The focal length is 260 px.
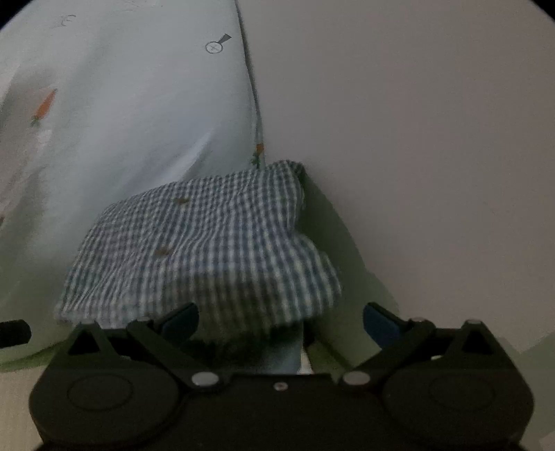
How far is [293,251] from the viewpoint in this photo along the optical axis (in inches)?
8.10

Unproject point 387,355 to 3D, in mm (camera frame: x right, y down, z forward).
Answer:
(31, 33, 66)

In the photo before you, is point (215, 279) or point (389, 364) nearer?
point (389, 364)

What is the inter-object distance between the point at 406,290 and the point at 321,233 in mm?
140

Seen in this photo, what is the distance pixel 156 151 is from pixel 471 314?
44.1cm

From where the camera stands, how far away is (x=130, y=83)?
29.4 centimetres

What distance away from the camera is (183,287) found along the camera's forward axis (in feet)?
0.65

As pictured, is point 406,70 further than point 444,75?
Yes

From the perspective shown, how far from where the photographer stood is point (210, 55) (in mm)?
329

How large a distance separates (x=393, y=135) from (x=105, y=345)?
0.733 ft

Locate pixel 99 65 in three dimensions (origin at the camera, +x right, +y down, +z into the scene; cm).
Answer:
(-29.0, -28.1, 25.9)

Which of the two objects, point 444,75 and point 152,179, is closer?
point 444,75

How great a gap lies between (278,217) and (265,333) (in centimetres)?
10.9

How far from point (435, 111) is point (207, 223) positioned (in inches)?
9.01

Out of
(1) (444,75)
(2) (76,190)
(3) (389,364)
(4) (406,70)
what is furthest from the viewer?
(2) (76,190)

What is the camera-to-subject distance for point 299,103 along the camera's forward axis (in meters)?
0.28

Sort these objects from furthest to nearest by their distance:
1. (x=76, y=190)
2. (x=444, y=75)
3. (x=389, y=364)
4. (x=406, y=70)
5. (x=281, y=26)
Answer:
(x=76, y=190) > (x=281, y=26) > (x=406, y=70) > (x=444, y=75) > (x=389, y=364)

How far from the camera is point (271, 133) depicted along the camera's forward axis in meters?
0.37

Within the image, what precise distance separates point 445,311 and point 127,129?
1.518 feet

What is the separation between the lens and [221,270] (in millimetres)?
201

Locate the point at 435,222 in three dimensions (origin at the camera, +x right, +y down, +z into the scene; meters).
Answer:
(0.118, -0.015, 0.175)

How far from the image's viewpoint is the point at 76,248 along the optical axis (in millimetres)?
334

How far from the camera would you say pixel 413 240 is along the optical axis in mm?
202
